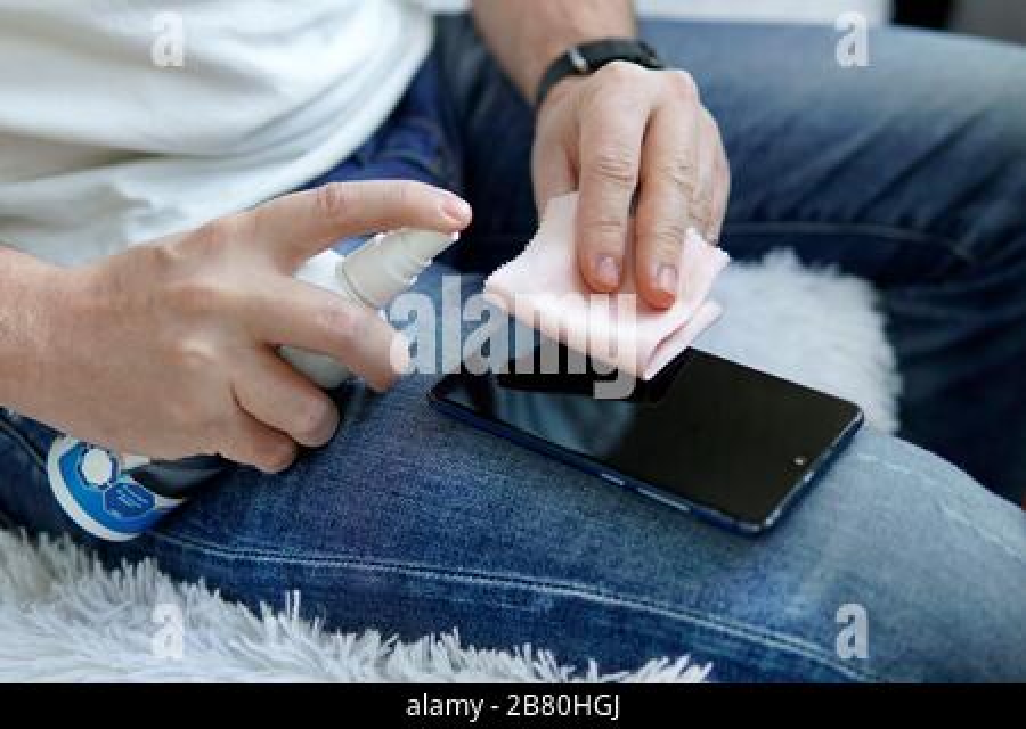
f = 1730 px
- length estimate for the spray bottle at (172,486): 0.174 meters
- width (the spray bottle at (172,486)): 0.046 meters
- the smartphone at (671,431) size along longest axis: 0.144 meters
